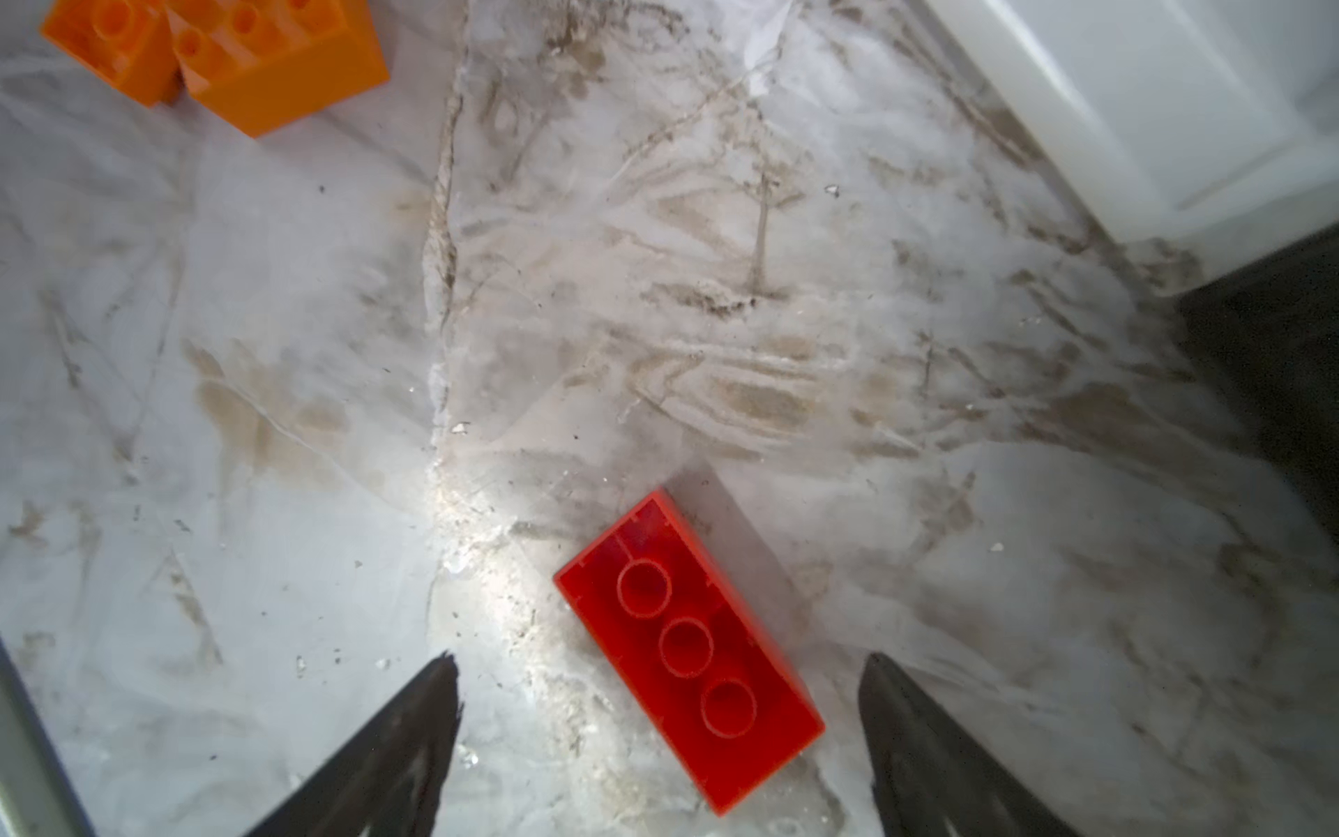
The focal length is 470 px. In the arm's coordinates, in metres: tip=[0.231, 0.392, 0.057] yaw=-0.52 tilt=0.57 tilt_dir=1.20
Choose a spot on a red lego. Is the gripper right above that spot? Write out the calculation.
Red lego: at (685, 643)
Where the gripper would land: (661, 644)
Error right in the image ≈ 0.006 m
Error up in the image ≈ 0.000 m
Image right, in the arm's axes = (cos(yaw), sin(yaw)) = (cos(-0.52), sin(-0.52)) = (0.868, -0.497)
Image up, in the arm's axes = (-sin(yaw), cos(yaw)) = (0.497, 0.868)
Move = error right × image right + error up × image up = 0.006 × (0.868, -0.497) + 0.000 × (0.497, 0.868) = (0.005, -0.003) m
Goal = tip + move = (0.231, 0.392) + (0.005, -0.003) = (0.236, 0.389) m
Distance to move = √(0.005² + (-0.003)²) = 0.006 m
Lined up (within 0.02 m)? 0.006 < 0.02, so yes
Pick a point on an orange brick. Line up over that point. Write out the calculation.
Orange brick: at (272, 59)
Where the gripper would land: (661, 644)
Error right in the image ≈ -0.107 m
Error up in the image ≈ 0.144 m
Image right, in the arm's axes = (cos(yaw), sin(yaw)) = (cos(-0.52), sin(-0.52)) = (0.868, -0.497)
Image up, in the arm's axes = (-sin(yaw), cos(yaw)) = (0.497, 0.868)
Move = error right × image right + error up × image up = -0.107 × (0.868, -0.497) + 0.144 × (0.497, 0.868) = (-0.021, 0.178) m
Goal = tip + move = (0.231, 0.392) + (-0.021, 0.178) = (0.210, 0.570) m
Distance to move = √((-0.021)² + 0.178²) = 0.179 m
Lined up already (within 0.02 m)? 0.179 ≥ 0.02, so no
